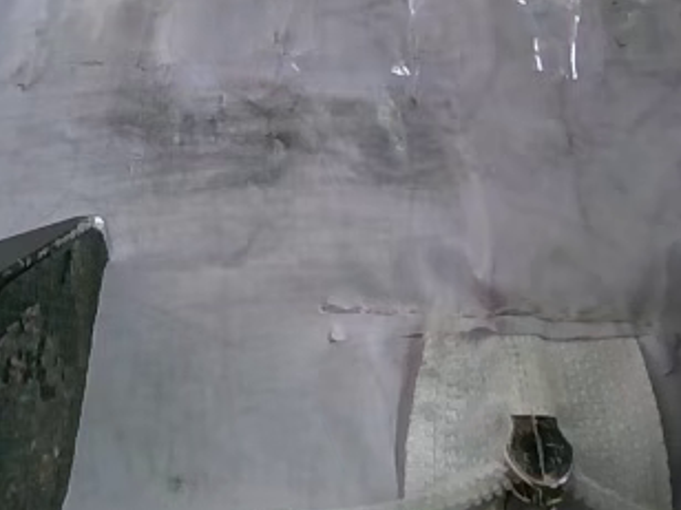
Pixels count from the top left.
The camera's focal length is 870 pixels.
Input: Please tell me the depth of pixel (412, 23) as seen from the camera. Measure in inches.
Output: 4.9 inches
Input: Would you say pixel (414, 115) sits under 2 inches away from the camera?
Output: no
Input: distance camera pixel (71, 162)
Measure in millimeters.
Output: 112 millimeters
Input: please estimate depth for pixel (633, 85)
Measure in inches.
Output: 4.7 inches
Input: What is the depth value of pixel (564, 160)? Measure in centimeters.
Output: 11.2 centimeters
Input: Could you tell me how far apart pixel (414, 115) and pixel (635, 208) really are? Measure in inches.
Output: 1.2 inches
